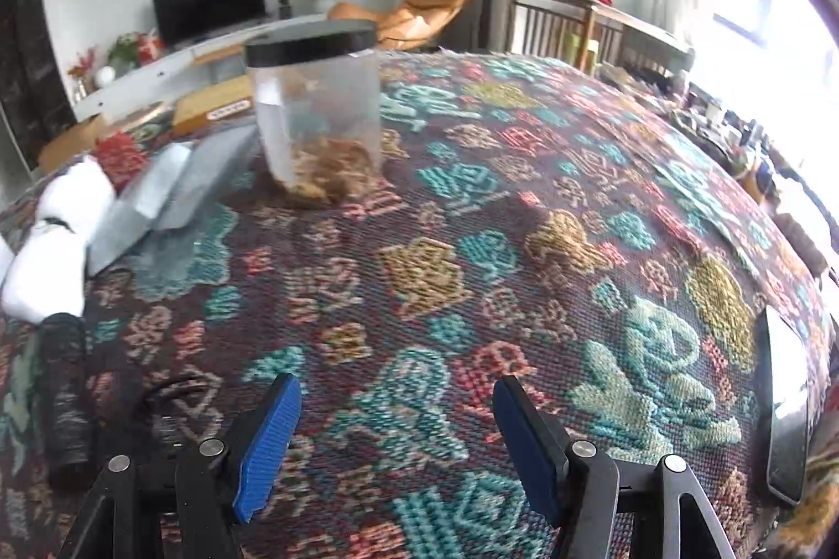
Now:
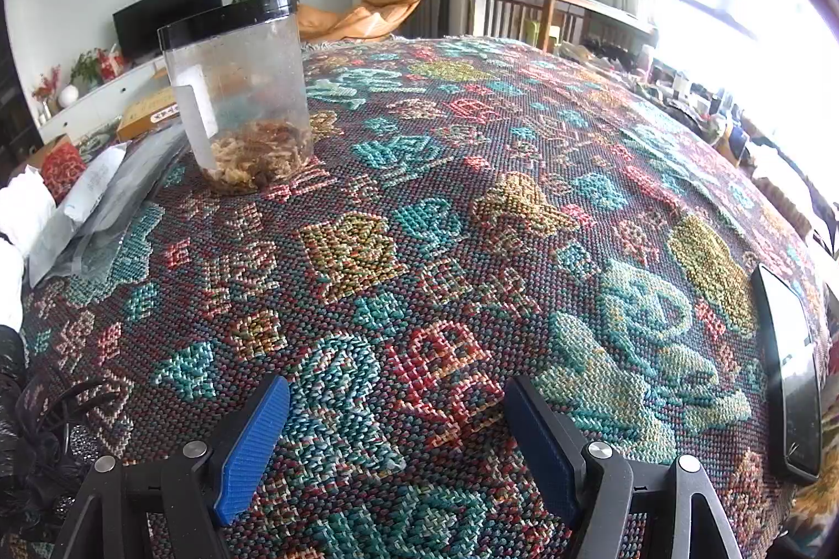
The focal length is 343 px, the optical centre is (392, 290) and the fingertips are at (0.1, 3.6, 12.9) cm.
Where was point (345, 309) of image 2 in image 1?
[421, 326]
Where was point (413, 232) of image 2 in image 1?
[475, 261]
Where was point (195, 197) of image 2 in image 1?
[269, 205]
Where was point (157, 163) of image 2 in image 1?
[225, 166]
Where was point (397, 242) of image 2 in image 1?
[463, 270]
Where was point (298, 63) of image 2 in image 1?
[373, 92]
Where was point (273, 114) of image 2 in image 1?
[345, 134]
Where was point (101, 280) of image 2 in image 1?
[173, 277]
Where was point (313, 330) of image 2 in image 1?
[394, 342]
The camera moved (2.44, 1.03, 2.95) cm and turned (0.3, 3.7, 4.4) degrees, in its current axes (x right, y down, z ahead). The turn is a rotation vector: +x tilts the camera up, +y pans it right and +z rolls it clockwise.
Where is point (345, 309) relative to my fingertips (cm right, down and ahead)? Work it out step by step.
In image 1: (421, 326)
Lens distortion: small
Corrected for the turn = (421, 326) rotated by (-0.3, -3.7, -4.4) degrees = (402, 326)
Disparity in x = 402 - 345 = 57 px
Pixels from centre = 402 - 392 = 10 px
Depth = (focal length * move right - pixels from centre * move ahead) / disparity = (343 * 2.44 - 10 * 2.95) / 57 = (836.92 - 29.5) / 57 = 807.42 / 57 = 14.2 cm
Right of the camera = (x - centre x) * depth / focal length = (345 - 392) * 14.2 / 343 = -1.9 cm
Down from the camera = (y - centre y) * depth / focal length = (309 - 290) * 14.2 / 343 = 0.8 cm
From the fingertips = (right, down, depth) - fingertips = (-1.9, 0.8, 14.2) - (0.1, 3.6, 12.9) = (-2.0, -2.8, 1.3) cm
If I closed now, would that point be between the fingertips? no
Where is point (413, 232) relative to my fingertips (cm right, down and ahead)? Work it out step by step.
In image 1: (475, 261)
Lens distortion: small
Corrected for the turn = (475, 261) rotated by (-0.3, -3.7, -4.4) degrees = (450, 258)
Disparity in x = 450 - 413 = 37 px
Pixels from centre = 450 - 392 = 58 px
Depth = (focal length * move right - pixels from centre * move ahead) / disparity = (343 * 2.44 - 58 * 2.95) / 37 = (836.92 - 171.1) / 37 = 665.82 / 37 = 18.0 cm
Right of the camera = (x - centre x) * depth / focal length = (413 - 392) * 18.0 / 343 = 1.1 cm
Down from the camera = (y - centre y) * depth / focal length = (232 - 290) * 18.0 / 343 = -3.0 cm
From the fingertips = (right, down, depth) - fingertips = (1.1, -3.0, 18.0) - (0.1, 3.6, 12.9) = (1.0, -6.6, 5.1) cm
If I closed now, would that point be between the fingertips? no
